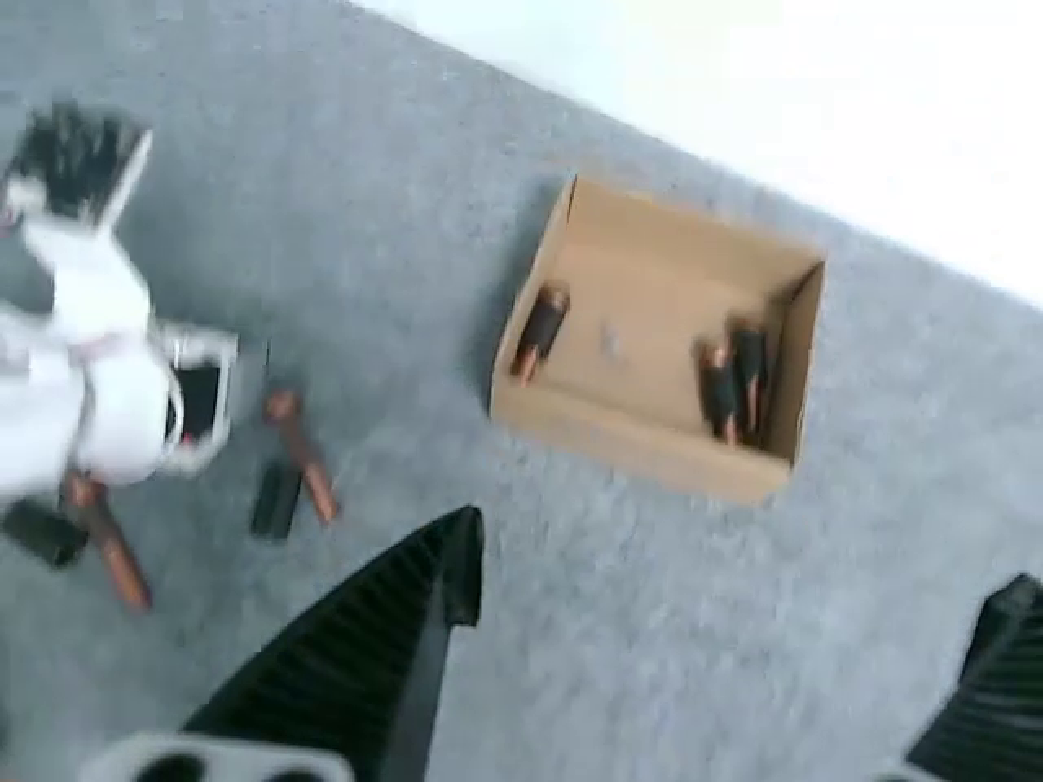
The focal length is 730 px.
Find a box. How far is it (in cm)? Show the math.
Location: (657, 276)
Endpoints: (625, 470), (710, 216)
Size in pixels = √((710 − 625)² + (470 − 216)²) = 268 px
Real size ≈ 15.6 cm
Distance from the camera = focal length × real size ÷ size in pixels = 730 × 15.6 ÷ 268 = 42.5 cm
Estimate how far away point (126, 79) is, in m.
0.49
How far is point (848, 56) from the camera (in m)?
0.42
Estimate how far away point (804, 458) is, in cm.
41.4
